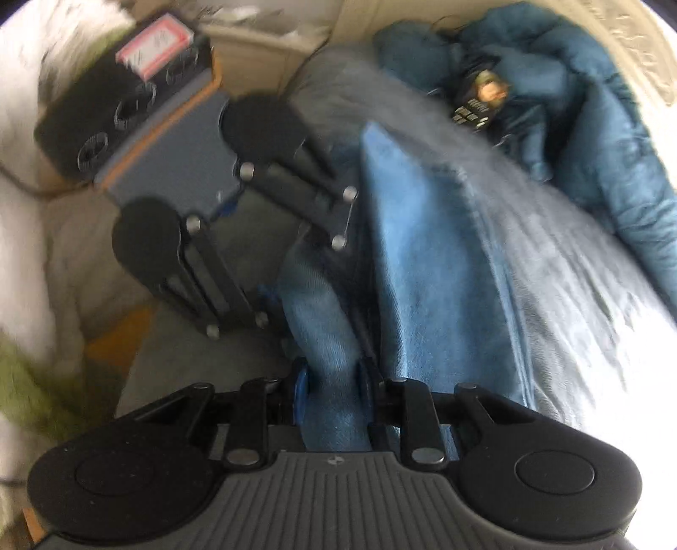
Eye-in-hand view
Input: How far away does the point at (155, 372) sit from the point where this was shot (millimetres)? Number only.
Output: 153
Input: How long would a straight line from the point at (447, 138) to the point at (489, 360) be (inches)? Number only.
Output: 15.8
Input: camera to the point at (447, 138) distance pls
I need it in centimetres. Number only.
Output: 45.5
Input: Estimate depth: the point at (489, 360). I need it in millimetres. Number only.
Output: 202
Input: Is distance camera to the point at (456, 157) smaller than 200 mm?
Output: no
